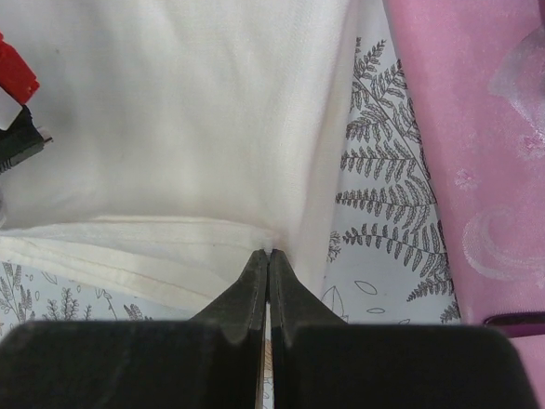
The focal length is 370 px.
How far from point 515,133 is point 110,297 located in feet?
0.796

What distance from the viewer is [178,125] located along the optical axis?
0.207 m

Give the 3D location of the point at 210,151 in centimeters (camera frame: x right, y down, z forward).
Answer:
(-3.4, -3.0, 20.4)

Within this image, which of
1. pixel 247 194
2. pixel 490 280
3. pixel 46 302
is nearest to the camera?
pixel 490 280

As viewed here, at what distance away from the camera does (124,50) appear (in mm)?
211

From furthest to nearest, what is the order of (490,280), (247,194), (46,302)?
(46,302), (247,194), (490,280)

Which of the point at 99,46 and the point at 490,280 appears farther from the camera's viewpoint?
the point at 99,46

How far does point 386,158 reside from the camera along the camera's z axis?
183mm

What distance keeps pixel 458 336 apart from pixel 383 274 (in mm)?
163

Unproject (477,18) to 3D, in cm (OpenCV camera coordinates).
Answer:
(8.8, -8.0, 15.8)

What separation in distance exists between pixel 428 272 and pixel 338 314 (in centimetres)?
5.1

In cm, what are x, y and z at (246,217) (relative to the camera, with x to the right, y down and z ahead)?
(-1.4, 0.7, 20.1)

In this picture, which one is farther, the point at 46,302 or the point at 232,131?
the point at 46,302

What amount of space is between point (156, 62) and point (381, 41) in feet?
0.400

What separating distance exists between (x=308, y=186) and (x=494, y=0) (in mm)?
112

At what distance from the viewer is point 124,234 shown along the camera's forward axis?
21.7cm

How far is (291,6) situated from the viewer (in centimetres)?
18.6

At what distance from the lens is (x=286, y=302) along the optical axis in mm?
89

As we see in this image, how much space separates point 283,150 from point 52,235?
0.523 ft

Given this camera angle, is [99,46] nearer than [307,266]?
No

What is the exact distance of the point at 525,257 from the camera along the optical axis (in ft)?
0.539

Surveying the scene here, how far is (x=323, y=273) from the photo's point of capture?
0.631ft

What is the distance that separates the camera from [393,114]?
0.180 m
